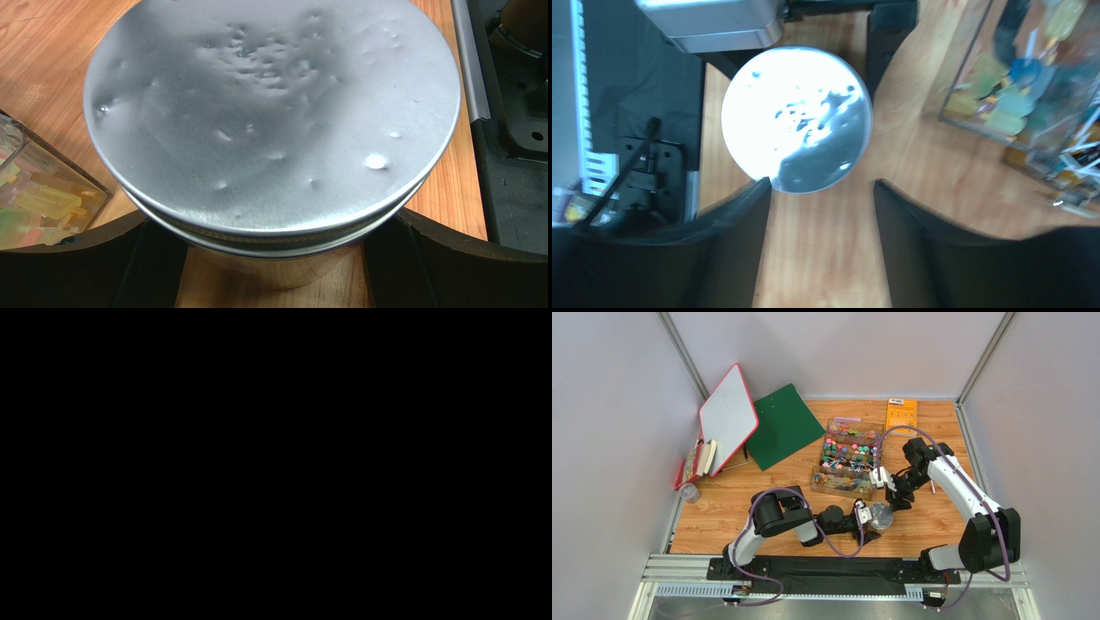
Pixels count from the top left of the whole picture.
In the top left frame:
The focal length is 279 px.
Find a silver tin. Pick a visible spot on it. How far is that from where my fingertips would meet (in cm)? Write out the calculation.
Where the fingertips would meet: at (276, 191), depth ≈ 14.9 cm
Silver tin: at (270, 115), depth ≈ 5.7 cm
Forward = object depth − fingertip depth = 5.7 − 14.9 = -9.2 cm
Right of the fingertips ≈ -0.1 cm
Down from the fingertips ≈ -2.7 cm
Distance = √(forward² + right² + down²) = √((-9.2)² + (-0.1)² + (-2.7)²) = 9.6 cm
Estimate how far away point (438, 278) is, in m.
0.07
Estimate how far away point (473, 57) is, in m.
0.20
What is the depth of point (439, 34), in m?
0.07
